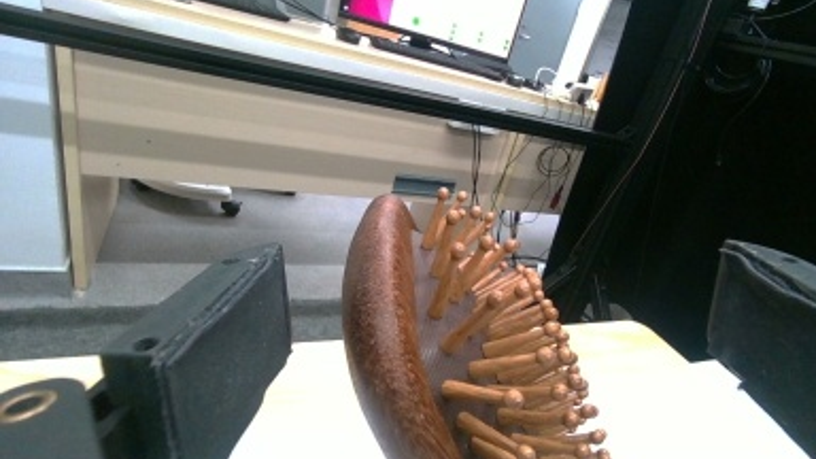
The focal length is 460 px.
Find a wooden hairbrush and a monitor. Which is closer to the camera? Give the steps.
Wooden hairbrush: at (498, 419), depth ~ 7.2 cm
Monitor: at (457, 13), depth ~ 153.1 cm
Comparison: 7.2 < 153.1
Closer to the camera: wooden hairbrush
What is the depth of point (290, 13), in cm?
144.2
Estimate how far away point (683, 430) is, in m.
0.387
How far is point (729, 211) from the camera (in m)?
1.269
